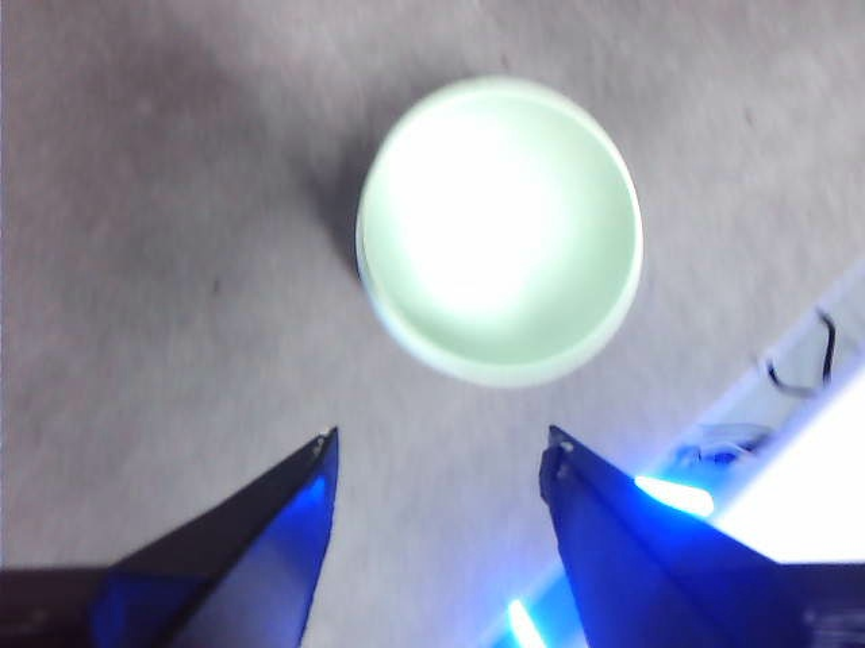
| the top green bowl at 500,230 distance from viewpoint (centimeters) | 37 |
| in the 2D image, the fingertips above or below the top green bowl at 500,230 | below |
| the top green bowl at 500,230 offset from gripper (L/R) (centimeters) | 4 to the right |
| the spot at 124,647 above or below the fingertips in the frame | below |
